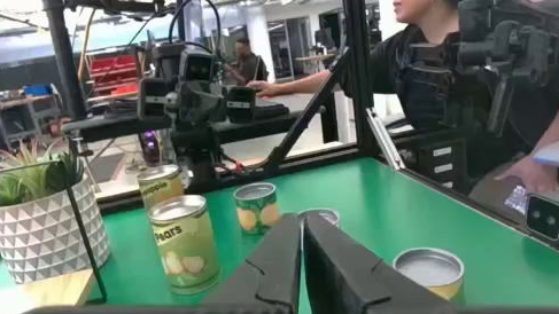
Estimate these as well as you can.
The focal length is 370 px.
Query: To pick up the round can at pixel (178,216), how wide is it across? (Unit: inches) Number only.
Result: 2.4
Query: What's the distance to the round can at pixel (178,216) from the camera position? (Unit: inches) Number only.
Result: 15.9
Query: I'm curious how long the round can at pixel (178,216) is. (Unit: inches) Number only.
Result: 4.4
